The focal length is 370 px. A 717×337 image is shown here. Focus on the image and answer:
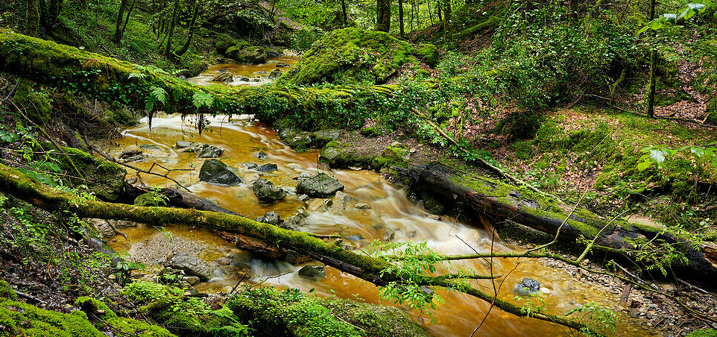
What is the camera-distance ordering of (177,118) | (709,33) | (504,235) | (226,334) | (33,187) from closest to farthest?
(33,187)
(226,334)
(504,235)
(709,33)
(177,118)

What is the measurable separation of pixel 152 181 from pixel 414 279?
22.2ft

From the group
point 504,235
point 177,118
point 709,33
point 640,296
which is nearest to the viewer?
point 640,296

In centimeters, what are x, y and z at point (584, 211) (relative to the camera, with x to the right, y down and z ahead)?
(431, 82, 701)

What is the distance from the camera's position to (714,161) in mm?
2477

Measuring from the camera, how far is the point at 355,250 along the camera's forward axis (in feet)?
23.2

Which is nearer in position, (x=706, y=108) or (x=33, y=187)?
(x=33, y=187)

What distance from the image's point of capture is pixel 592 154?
8612 millimetres

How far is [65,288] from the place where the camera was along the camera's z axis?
3.36m

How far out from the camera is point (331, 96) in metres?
7.00

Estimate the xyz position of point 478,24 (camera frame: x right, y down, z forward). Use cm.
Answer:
(507, -607, 1566)

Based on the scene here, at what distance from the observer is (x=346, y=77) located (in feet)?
38.6

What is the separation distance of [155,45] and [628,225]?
1843 centimetres

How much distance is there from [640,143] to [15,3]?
60.8 ft

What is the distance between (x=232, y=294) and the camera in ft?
14.8

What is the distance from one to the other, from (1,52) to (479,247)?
26.0 ft

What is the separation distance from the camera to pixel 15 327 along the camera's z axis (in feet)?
7.19

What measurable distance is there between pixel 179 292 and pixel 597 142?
9175 mm

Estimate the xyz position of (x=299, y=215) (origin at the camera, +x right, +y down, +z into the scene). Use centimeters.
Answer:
(-127, 101, 793)

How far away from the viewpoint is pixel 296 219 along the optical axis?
7.75m

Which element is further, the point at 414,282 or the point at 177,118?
the point at 177,118

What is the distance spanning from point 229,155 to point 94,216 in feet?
25.2

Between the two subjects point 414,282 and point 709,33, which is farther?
point 709,33
